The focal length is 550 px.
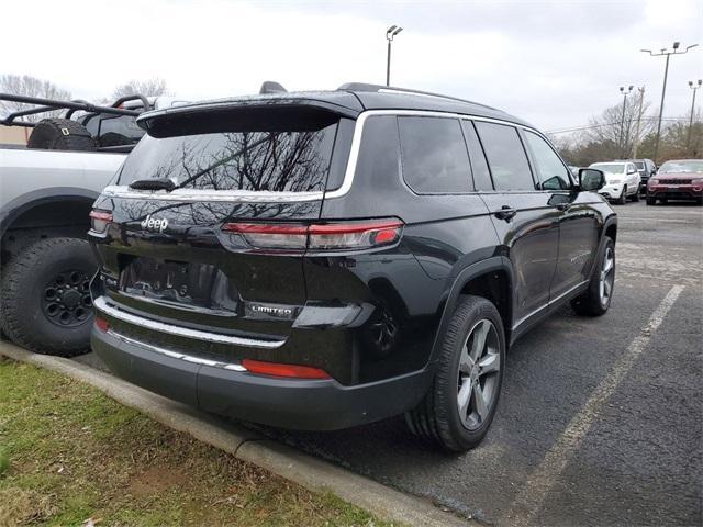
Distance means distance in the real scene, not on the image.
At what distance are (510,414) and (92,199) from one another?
3227 millimetres

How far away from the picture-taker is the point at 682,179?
20.0 metres

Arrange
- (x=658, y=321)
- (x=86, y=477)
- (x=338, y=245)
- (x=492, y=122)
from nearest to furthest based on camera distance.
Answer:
(x=338, y=245) < (x=86, y=477) < (x=492, y=122) < (x=658, y=321)

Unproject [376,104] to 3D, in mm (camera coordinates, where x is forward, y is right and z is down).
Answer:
(2479, 111, -712)

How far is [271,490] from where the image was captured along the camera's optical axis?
8.13 ft

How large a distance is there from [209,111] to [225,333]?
1.04m

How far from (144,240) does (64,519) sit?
1213 millimetres

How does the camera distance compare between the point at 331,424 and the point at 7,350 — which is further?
the point at 7,350

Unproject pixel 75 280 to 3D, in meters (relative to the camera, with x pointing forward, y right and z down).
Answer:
(4.13, -2.06, 0.13)

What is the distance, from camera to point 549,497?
8.21ft

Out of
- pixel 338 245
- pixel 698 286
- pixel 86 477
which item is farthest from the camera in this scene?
pixel 698 286

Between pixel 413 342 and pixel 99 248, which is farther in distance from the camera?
pixel 99 248

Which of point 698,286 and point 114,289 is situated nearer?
point 114,289

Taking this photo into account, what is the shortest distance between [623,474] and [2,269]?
13.2 ft

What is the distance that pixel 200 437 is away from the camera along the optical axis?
290 centimetres

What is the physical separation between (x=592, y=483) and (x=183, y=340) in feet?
6.61

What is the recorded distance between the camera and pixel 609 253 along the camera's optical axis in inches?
220

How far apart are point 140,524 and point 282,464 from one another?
64cm

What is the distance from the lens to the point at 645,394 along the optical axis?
3.61m

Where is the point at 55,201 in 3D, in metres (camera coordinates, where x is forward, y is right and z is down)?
(3.85, -2.06, -0.43)

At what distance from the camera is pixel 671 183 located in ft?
66.3

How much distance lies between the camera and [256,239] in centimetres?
216

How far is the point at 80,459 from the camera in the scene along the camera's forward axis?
9.00 feet
